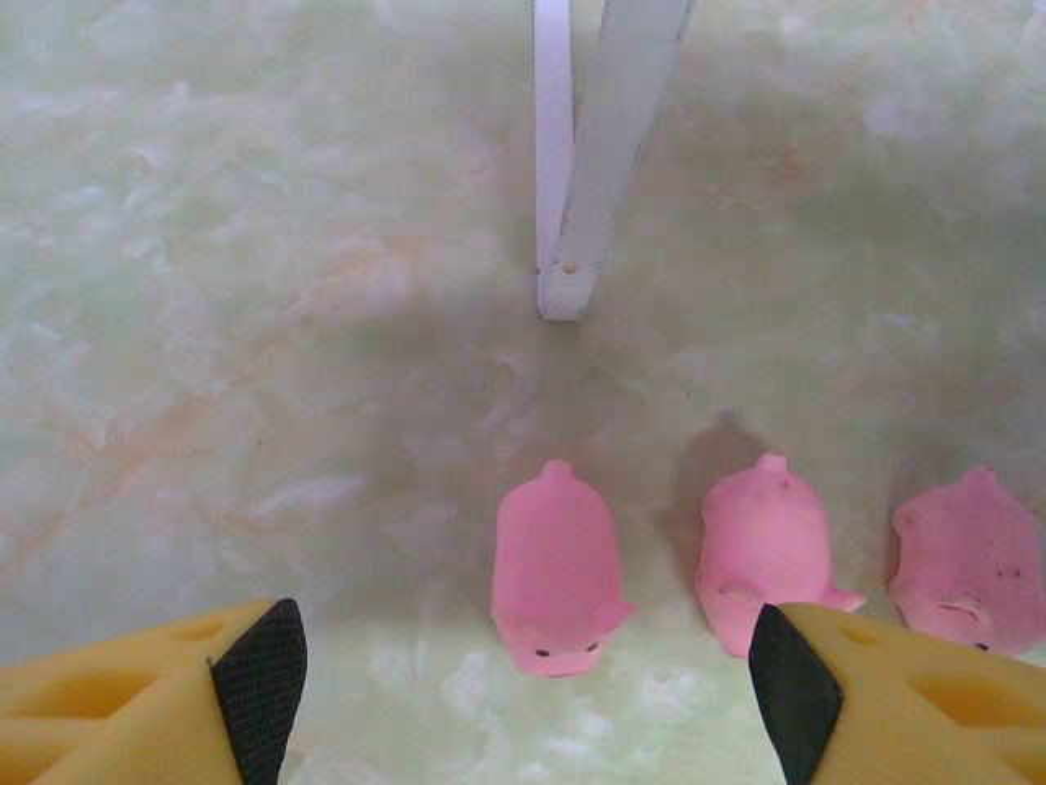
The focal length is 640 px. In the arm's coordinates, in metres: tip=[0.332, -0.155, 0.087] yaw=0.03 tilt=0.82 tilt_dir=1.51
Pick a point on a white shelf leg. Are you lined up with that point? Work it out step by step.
White shelf leg: pixel (589, 164)
Going straight down, the gripper lands at: (508, 592)
Error right in the picture ≈ 0.009 m
Error up in the picture ≈ 0.073 m
Picture right, in the arm's axes = (cos(yaw), sin(yaw)) = (cos(0.03), sin(0.03)) = (1.000, 0.030)
Picture up, in the arm's axes = (-sin(yaw), cos(yaw)) = (-0.030, 1.000)
Move = error right × picture right + error up × picture up = 0.009 × (1.000, 0.030) + 0.073 × (-0.030, 1.000) = (0.007, 0.073) m
Target = tip + move = (0.332, -0.155) + (0.007, 0.073) = (0.339, -0.082) m
Distance to move = √(0.007² + 0.073²) = 0.073 m
Lined up (within 0.02 m)? 0.073 ≥ 0.02, so no
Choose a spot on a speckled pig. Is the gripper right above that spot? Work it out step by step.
Speckled pig: pixel (968, 565)
Going straight down, the gripper lands at: (508, 592)
Error right in the picture ≈ 0.109 m
Error up in the picture ≈ 0.008 m
Picture right, in the arm's axes = (cos(yaw), sin(yaw)) = (cos(0.03), sin(0.03)) = (1.000, 0.030)
Picture up, in the arm's axes = (-sin(yaw), cos(yaw)) = (-0.030, 1.000)
Move = error right × picture right + error up × picture up = 0.109 × (1.000, 0.030) + 0.008 × (-0.030, 1.000) = (0.109, 0.011) m
Target = tip + move = (0.332, -0.155) + (0.109, 0.011) = (0.441, -0.144) m
Distance to move = √(0.109² + 0.011²) = 0.110 m
Lined up (within 0.02 m)? 0.110 ≥ 0.02, so no
